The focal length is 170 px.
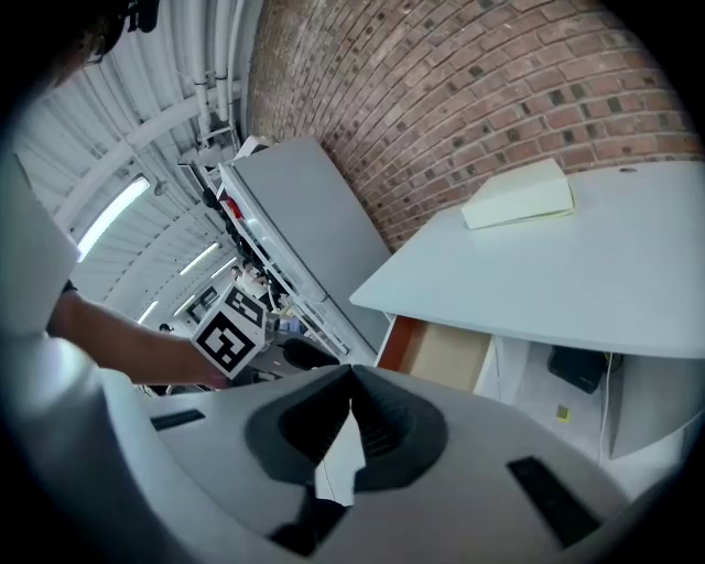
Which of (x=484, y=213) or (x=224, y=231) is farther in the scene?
(x=224, y=231)

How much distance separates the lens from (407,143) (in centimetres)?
57.3

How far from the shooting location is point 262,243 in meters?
0.995

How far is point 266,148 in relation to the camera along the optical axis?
67.8 centimetres

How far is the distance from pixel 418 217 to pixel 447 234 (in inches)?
17.20

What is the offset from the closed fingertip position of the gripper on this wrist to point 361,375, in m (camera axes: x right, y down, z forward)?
(0.011, 0.004, -0.011)

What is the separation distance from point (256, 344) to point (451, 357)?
0.458 m

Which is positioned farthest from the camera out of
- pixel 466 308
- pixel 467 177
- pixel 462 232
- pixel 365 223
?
pixel 365 223

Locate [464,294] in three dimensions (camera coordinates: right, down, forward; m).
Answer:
(0.162, 0.016, 0.221)

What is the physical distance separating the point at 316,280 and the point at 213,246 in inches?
166.48

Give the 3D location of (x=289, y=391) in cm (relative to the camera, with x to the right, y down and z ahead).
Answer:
(-3.1, 5.1, 6.7)

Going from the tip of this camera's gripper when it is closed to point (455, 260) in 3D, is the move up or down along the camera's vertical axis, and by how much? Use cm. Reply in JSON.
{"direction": "up", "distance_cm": 10.1}

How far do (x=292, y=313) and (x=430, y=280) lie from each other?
124.9 cm

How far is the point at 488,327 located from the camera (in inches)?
6.18

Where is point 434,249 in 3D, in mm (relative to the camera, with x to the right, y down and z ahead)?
(207, -90, 404)

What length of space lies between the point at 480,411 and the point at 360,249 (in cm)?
93.3

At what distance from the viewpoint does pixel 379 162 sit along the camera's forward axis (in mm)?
729

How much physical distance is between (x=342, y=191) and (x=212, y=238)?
14.528ft

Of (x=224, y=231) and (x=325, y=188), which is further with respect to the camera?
(x=224, y=231)

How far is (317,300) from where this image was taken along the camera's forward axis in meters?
0.857

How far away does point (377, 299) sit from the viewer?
37.7 cm

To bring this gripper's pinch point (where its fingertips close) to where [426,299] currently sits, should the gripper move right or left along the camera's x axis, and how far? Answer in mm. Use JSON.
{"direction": "right", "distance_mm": 129}

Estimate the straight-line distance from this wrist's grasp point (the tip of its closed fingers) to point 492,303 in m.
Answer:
0.196

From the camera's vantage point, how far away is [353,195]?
3.012 ft

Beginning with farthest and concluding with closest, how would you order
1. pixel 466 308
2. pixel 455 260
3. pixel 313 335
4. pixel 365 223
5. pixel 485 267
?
pixel 313 335, pixel 365 223, pixel 455 260, pixel 485 267, pixel 466 308

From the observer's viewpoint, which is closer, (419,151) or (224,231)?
(419,151)

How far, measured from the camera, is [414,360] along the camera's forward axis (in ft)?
1.584
